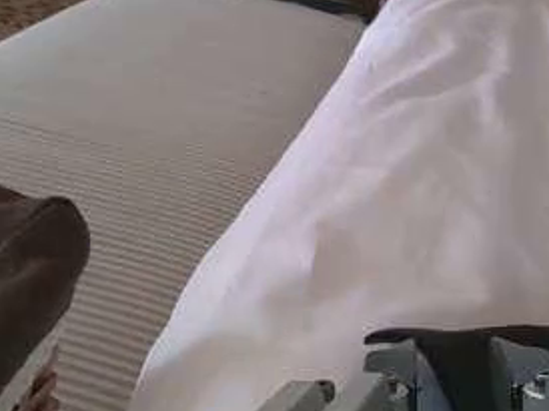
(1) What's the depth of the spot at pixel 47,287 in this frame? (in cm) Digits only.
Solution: 25.9
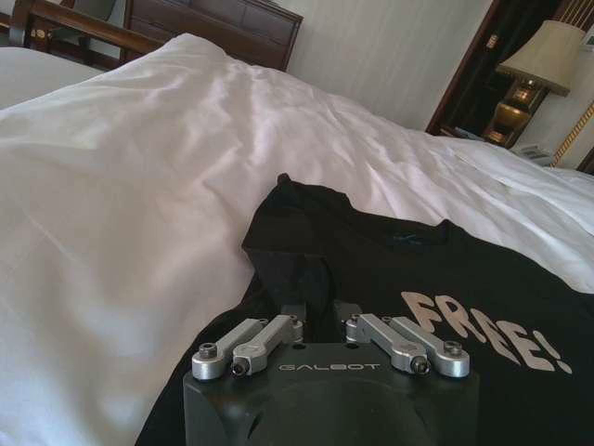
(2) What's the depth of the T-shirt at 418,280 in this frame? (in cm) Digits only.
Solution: 35.6
